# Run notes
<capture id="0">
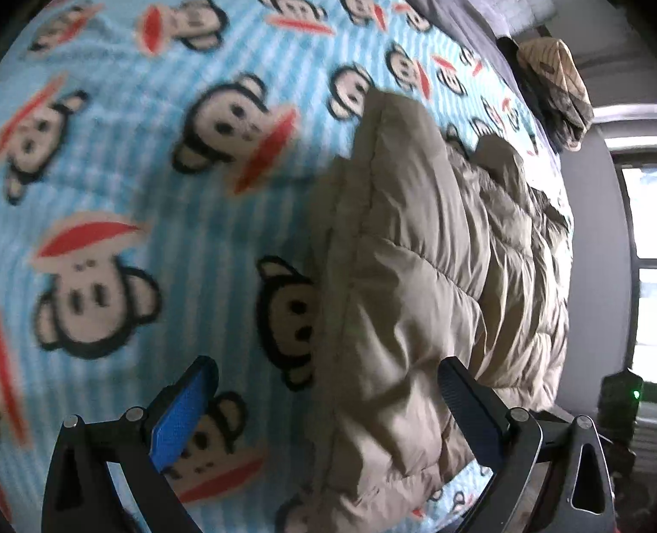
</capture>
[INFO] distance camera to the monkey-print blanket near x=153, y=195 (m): 0.108
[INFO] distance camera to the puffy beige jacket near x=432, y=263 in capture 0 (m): 0.105
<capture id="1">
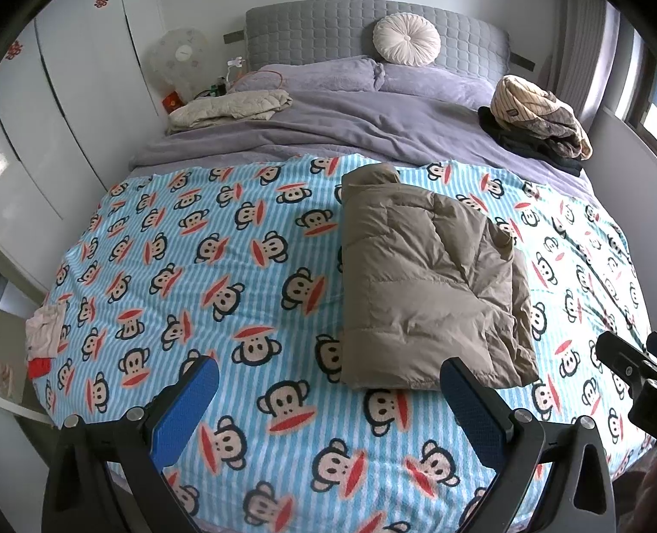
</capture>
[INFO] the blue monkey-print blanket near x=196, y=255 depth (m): 0.482
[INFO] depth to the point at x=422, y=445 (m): 0.271
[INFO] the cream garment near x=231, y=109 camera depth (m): 0.749
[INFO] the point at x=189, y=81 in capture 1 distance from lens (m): 1.393
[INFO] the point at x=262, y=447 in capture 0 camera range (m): 0.121
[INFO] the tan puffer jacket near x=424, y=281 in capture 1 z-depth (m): 0.311
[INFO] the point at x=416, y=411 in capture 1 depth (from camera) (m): 0.304
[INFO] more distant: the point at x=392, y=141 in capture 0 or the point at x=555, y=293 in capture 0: point at x=555, y=293 in capture 0
